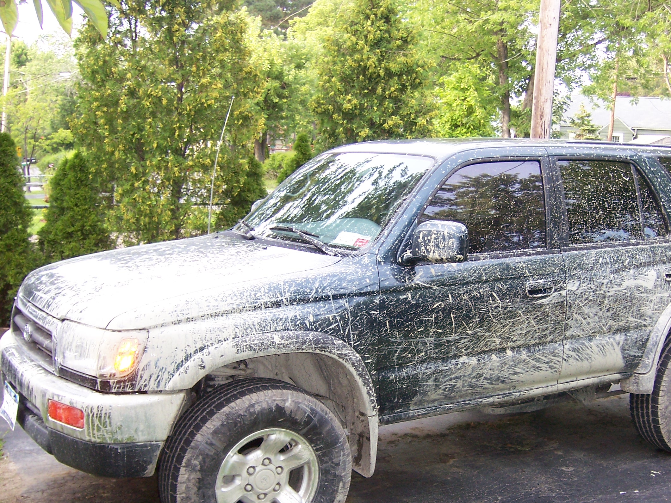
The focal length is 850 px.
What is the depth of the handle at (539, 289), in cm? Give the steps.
Opposite edges: (526, 289), (553, 286)
Real span ≈ 13.2 cm
Apparent span = sqrt((553 - 526)^2 + (289 - 286)^2) = 27 px
Depth = focal length * real span / apparent span = 850 * 13.2 / 27 = 415.6 cm
